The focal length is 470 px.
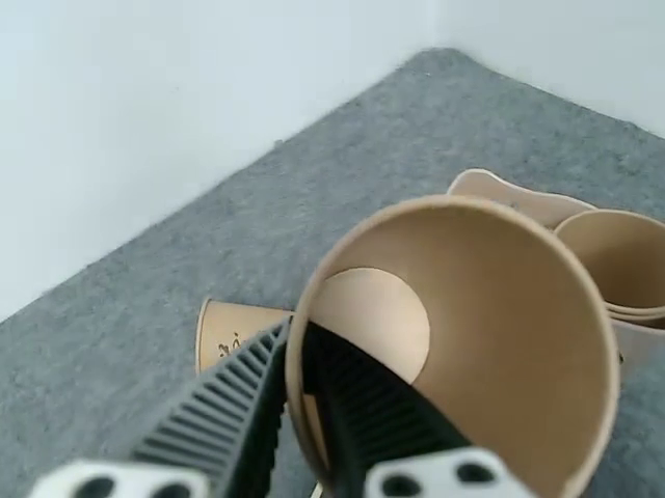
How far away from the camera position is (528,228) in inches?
5.07

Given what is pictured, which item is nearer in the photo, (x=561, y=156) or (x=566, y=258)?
(x=566, y=258)

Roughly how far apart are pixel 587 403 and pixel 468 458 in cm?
6.7

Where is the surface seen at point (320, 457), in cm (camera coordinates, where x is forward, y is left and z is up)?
(10.5, 0.2, -4.7)

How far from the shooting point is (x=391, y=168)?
47.9cm

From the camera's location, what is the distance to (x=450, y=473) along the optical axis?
7.4 centimetres

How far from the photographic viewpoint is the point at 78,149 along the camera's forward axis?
1.486 ft

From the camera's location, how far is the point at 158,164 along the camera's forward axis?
1.693ft

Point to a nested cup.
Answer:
(623,260)

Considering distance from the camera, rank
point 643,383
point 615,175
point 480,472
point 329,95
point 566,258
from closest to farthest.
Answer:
point 480,472, point 566,258, point 643,383, point 615,175, point 329,95

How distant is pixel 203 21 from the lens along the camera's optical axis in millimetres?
466

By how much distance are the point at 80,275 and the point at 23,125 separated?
0.15m

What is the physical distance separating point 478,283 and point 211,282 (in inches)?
12.51

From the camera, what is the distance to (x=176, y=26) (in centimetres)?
44.9

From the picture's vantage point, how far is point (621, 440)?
0.33 meters

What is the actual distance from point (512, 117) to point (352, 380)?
472 millimetres

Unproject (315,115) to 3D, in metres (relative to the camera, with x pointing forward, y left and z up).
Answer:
(0.606, 0.019, 0.168)
